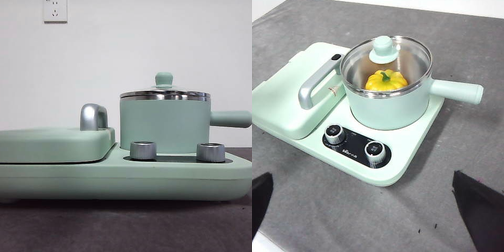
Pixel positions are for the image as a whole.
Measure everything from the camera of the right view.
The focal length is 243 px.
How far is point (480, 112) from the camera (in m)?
0.503
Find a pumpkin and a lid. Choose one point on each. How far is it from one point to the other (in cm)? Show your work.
Pumpkin: at (386, 80), depth ≈ 44.3 cm
Lid: at (386, 59), depth ≈ 40.0 cm
Difference in the image plane ≈ 2.8 cm
Depth difference = 44.3 - 40.0 = 4.3 cm
Straight-line distance = √(difference in the image plane² + depth difference²) = √(2.8² + 4.3²) = 5.1 cm
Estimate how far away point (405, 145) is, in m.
0.412
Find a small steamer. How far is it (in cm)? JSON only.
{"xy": [387, 108], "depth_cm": 39.5}
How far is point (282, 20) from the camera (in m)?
0.936
